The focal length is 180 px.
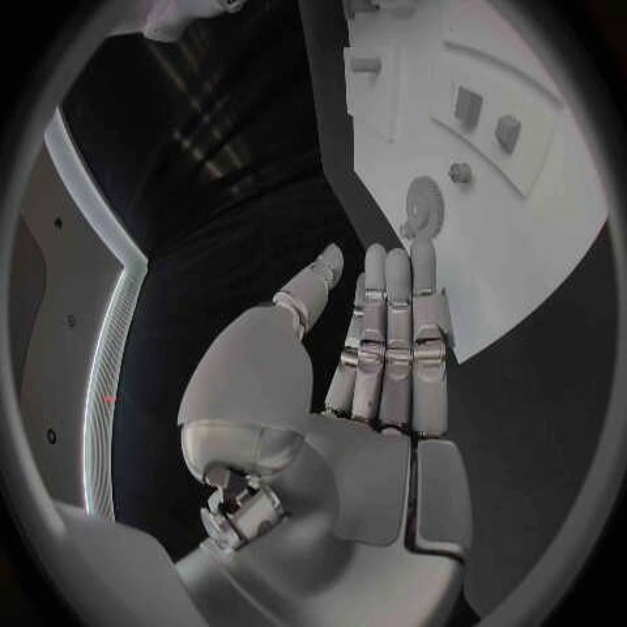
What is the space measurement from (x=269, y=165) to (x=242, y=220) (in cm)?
42.0

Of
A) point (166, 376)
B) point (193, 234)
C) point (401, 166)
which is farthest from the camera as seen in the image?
point (193, 234)

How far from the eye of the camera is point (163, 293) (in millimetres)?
1109

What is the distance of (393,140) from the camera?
18.5 cm

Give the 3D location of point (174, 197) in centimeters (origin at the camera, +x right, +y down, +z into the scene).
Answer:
(-119.3, -78.6, 109.6)

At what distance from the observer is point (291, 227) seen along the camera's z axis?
1.095 meters

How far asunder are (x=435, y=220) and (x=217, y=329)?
98.3cm

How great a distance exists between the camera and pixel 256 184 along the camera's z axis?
1.283 m

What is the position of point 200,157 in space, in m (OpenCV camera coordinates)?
(-0.858, -0.938, 0.962)

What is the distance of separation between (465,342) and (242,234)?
4.316 ft

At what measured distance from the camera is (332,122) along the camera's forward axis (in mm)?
388

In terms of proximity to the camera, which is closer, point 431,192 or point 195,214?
point 431,192

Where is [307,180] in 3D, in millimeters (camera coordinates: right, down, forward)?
(-60, -875, 1303)

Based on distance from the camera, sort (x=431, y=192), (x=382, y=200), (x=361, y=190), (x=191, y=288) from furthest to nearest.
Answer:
1. (x=191, y=288)
2. (x=361, y=190)
3. (x=382, y=200)
4. (x=431, y=192)

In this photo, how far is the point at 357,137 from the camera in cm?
29.1

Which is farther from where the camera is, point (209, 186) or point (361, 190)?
point (209, 186)

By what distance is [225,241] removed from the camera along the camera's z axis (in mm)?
1180

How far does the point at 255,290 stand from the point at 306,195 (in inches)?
28.42

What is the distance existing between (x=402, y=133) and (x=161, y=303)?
62.89 inches

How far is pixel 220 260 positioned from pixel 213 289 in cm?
19.5

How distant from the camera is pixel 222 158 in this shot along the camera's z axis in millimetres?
1037

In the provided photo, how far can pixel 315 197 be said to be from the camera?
3.899 ft
